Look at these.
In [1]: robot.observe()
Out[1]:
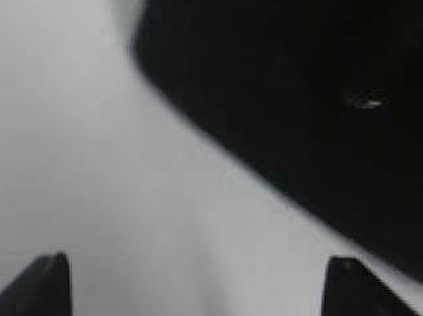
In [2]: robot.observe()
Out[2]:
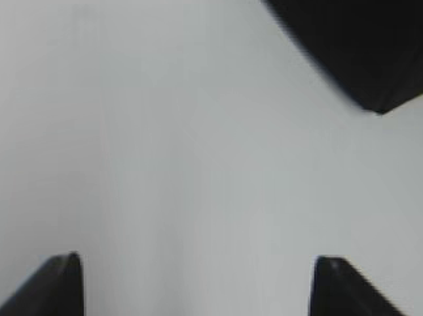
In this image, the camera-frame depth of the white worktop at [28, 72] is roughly 366 mm.
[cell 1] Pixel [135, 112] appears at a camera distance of 243 mm.
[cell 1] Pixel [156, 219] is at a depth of 232 mm.
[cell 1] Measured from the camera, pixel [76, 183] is 235 mm away.
